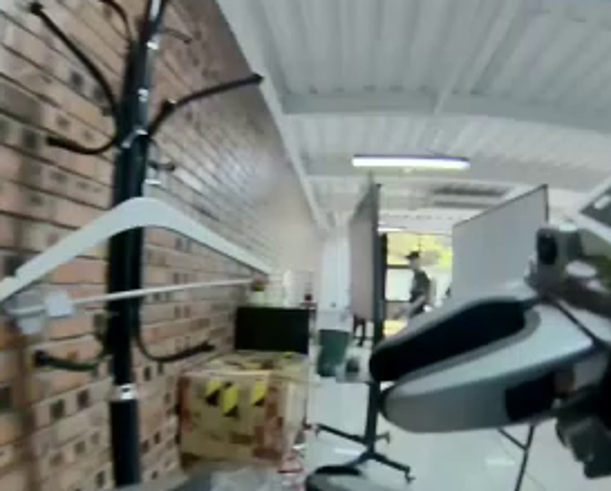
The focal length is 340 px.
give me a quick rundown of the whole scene It's an indoor room with a brick wall on the left and a white ribbed ceiling. A black coat stand with a white hanger is up close, and a gripper comes in from the right. Further back there are boards on stands, a cardboard box with yellow and black markings, and a person near a bright window.
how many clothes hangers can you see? Just one
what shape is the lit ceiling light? Long thin bar
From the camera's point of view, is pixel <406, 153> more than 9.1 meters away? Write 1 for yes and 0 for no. 0
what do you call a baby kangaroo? A joey
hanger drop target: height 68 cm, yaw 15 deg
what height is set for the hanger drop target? The hanger drop target height is set to 68 cm.
